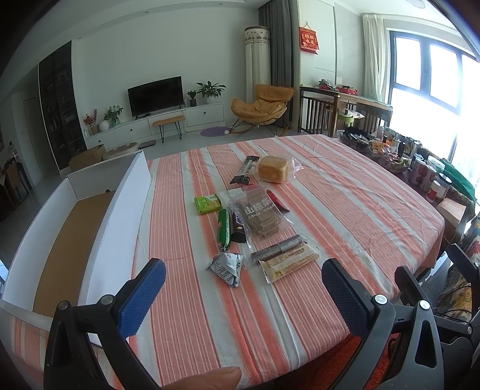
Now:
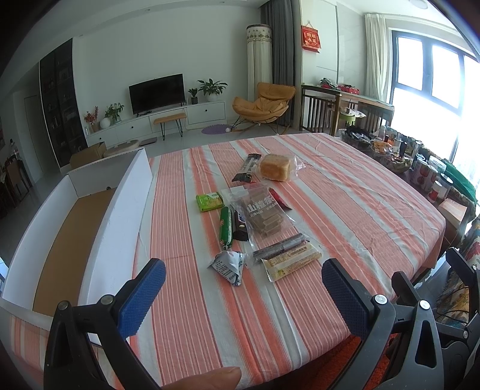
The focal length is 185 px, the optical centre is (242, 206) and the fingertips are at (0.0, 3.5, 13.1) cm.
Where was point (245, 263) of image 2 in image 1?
[243, 264]
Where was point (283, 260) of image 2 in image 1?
[280, 262]
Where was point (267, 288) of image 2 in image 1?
[265, 289]
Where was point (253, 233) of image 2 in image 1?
[251, 235]
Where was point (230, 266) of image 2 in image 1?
[228, 268]
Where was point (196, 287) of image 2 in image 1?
[195, 288]
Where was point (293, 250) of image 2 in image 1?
[291, 251]
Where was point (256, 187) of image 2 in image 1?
[254, 189]
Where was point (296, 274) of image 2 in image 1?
[294, 274]
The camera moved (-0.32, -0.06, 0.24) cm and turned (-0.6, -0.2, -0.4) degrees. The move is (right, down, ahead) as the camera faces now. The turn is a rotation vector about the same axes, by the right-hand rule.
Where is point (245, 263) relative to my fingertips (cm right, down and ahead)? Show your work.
In image 1: (243, 264)
Lens distortion: small
With the camera's turn undone = (243, 264) rotated by (0.6, 0.2, 0.4) degrees = (243, 262)
Parallax in x = 243 − 245 = -2 px, too small to triangulate
Depth by eye ≈ 27.8 cm
Right of the camera ≈ 0.4 cm
Down from the camera ≈ 8.8 cm
Offset = (right, down, depth) − fingertips = (0.4, 8.8, 27.8) − (0.0, 3.5, 13.1) = (0.4, 5.3, 14.7) cm
Between the fingers? no
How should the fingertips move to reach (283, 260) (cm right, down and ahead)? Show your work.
In image 1: (280, 262)
Lens distortion: small
With the camera's turn undone = (280, 262) rotated by (0.6, 0.2, 0.4) degrees = (280, 260)
Parallax in x = 280 − 283 = -3 px, too small to triangulate
Depth by eye ≈ 26.5 cm
Right of the camera ≈ 6.1 cm
Down from the camera ≈ 8.1 cm
Offset = (right, down, depth) − fingertips = (6.1, 8.1, 26.5) − (0.0, 3.5, 13.1) = (6.1, 4.6, 13.4) cm
Between the fingers? no
